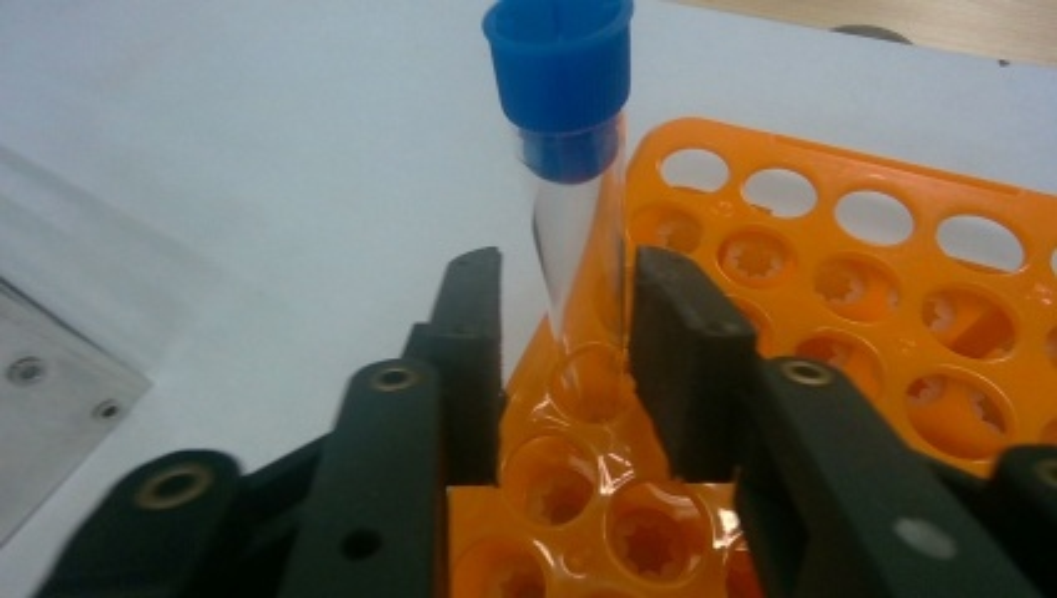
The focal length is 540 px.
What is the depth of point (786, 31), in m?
0.246
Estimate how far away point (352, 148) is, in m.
0.243
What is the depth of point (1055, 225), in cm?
12.5
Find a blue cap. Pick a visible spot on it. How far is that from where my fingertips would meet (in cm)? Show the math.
Where the fingertips would meet: at (570, 330), depth ~ 11.2 cm
Blue cap: at (559, 41), depth ~ 5.3 cm
Ahead = object depth - fingertip depth = 5.3 - 11.2 = -5.9 cm
Right of the fingertips ~ -0.6 cm
Down from the fingertips ~ -3.2 cm
Distance = sqrt(ahead**2 + right**2 + down**2) = sqrt((-5.9)**2 + (-0.6)**2 + (-3.2)**2) = 6.7 cm
